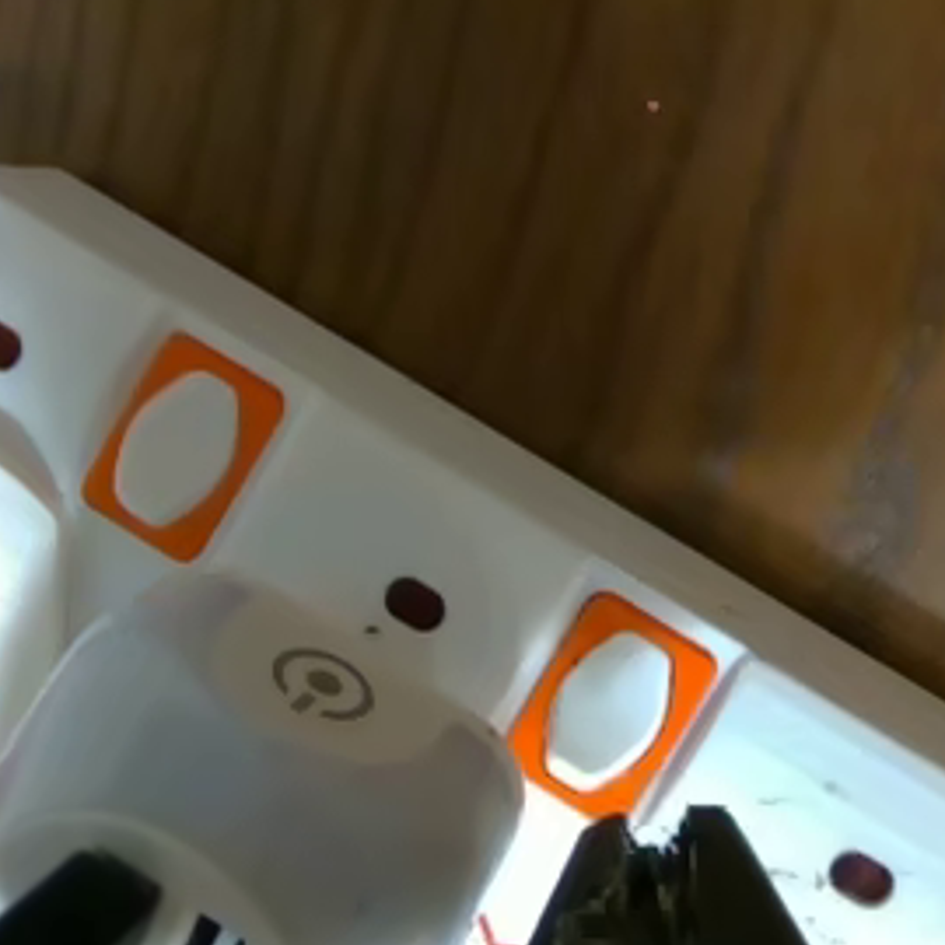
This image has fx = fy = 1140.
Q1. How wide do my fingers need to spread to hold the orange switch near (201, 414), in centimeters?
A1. 1.5 cm

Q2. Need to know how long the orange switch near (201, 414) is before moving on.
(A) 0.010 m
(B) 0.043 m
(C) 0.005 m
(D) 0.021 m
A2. (D)

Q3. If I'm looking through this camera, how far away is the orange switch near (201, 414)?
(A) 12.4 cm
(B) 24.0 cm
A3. (A)

